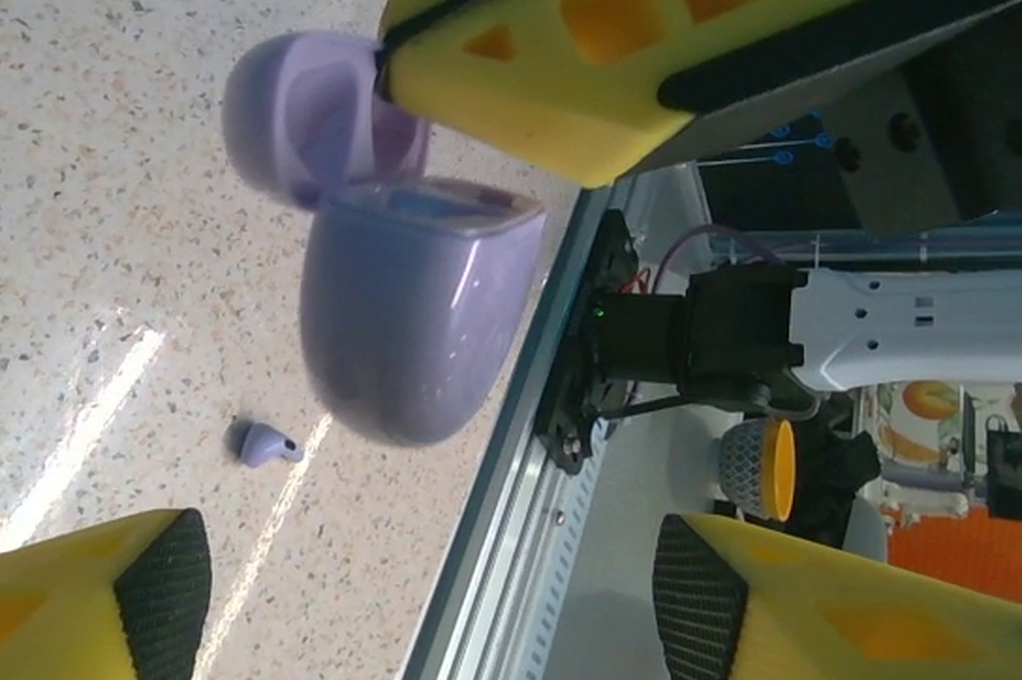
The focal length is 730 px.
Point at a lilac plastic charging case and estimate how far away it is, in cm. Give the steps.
Location: (310, 130)
Endpoints: (225, 144), (378, 97)
Apparent size = √((378 − 225)² + (144 − 97)²) = 160 px
Physical size ≈ 2.1 cm
Depth = focal length × physical size ÷ apparent size = 730 × 2.1 ÷ 160 = 9.6 cm
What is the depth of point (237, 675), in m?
0.27
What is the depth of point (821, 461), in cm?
157.4
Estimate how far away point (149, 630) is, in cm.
7.6
